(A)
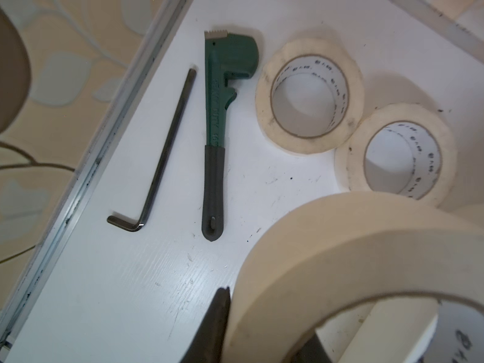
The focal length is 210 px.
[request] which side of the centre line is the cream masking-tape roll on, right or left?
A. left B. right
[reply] B
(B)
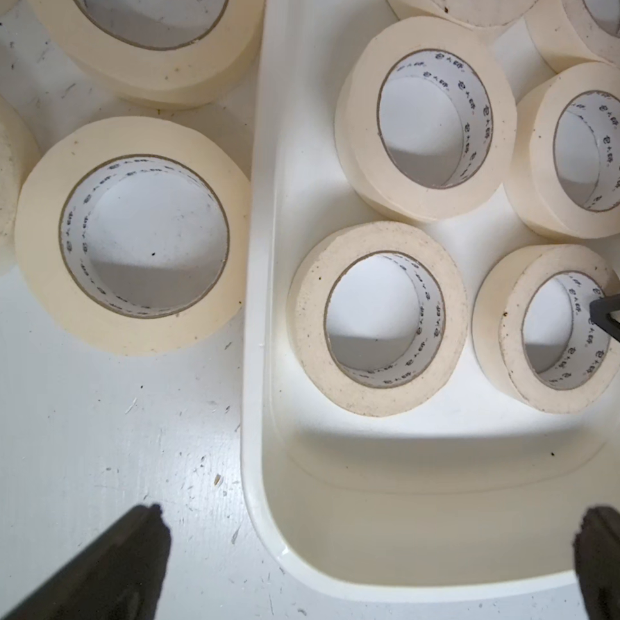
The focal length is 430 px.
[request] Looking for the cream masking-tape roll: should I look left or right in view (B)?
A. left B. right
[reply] B
